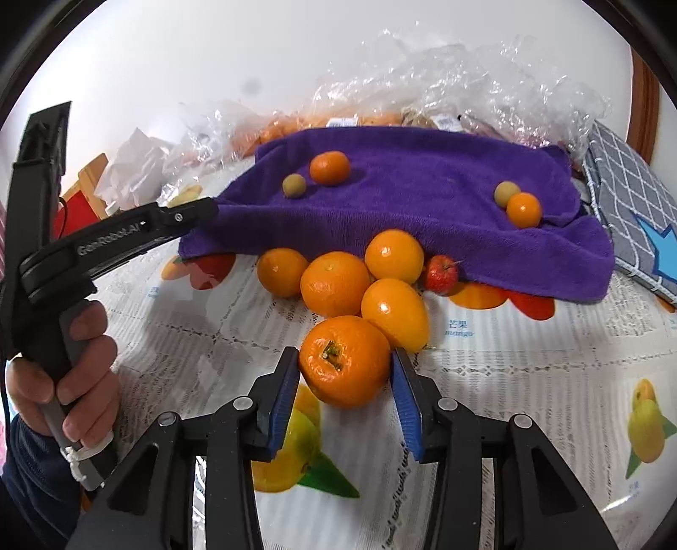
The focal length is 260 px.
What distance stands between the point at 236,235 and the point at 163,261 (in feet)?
0.335

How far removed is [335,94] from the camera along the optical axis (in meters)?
0.344

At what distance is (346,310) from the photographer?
5.49 inches

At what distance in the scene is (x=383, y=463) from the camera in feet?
0.320

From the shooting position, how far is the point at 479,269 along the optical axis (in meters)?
0.146

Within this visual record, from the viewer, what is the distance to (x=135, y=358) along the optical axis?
0.149m

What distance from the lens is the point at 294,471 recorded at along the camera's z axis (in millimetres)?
98

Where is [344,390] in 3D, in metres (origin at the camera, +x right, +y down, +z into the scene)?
(0.000, 0.041, 0.100)

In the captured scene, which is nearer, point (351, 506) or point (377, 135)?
point (351, 506)

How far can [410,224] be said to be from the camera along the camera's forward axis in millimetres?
147

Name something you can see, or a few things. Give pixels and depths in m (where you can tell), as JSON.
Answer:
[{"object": "blue star", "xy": [661, 247]}, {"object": "tiny red apple", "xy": [440, 273], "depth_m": 0.143}, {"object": "towel", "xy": [423, 191], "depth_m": 0.225}]

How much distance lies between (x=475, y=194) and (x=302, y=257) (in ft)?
0.550

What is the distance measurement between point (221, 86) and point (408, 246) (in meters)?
0.567

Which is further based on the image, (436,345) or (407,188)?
(407,188)

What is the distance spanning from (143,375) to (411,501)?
0.184 meters

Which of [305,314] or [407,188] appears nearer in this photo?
[305,314]

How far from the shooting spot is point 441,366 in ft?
0.411

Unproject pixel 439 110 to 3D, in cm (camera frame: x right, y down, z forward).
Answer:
(13.7, -25.4, 29.0)
